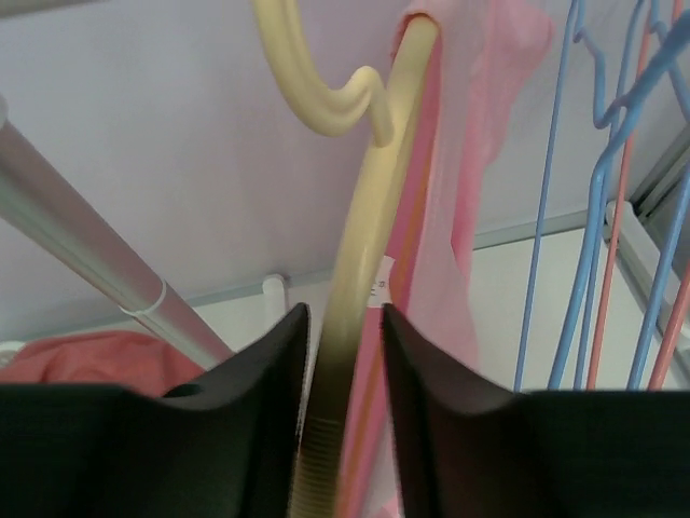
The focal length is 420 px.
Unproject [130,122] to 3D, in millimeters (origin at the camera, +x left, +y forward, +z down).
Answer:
(182, 346, -115)

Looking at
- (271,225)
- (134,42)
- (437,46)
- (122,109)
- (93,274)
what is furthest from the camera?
(271,225)

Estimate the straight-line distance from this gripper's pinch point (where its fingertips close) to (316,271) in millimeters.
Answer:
472

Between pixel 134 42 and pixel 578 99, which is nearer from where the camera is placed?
pixel 134 42

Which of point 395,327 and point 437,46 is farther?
point 437,46

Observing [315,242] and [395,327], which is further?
[315,242]

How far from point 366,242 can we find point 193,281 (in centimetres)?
50.4

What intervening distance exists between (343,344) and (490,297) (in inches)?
19.12

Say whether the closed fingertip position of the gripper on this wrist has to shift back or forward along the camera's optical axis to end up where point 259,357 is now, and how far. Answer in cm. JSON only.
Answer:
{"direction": "back", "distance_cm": 5.4}

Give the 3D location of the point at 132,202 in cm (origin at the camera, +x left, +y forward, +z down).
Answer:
(22.3, 42.7, -5.9)

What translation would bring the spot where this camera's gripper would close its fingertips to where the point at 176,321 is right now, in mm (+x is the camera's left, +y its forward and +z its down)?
(80, 45, 11)

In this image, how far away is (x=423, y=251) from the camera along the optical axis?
177 mm

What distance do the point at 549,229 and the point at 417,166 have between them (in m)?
0.504

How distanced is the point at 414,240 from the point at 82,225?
0.122 m

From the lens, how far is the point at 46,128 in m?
0.337

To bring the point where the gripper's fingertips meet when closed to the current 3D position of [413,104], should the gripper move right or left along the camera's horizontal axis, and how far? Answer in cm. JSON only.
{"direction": "right", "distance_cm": 2.4}

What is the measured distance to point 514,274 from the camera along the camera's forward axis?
58.0 cm

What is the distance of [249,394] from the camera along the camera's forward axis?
0.238ft

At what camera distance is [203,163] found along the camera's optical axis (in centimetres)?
40.0

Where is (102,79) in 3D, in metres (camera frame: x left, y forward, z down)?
(0.184, 0.310, -0.135)

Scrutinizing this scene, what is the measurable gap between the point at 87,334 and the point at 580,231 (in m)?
0.668

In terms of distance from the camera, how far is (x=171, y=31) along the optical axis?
0.290 meters

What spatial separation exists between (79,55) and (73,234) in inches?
9.46

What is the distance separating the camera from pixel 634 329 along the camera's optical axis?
527 millimetres

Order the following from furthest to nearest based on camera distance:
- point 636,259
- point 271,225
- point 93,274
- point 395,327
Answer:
point 636,259 → point 271,225 → point 93,274 → point 395,327

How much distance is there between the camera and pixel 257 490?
0.075 meters

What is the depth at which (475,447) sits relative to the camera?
48 millimetres
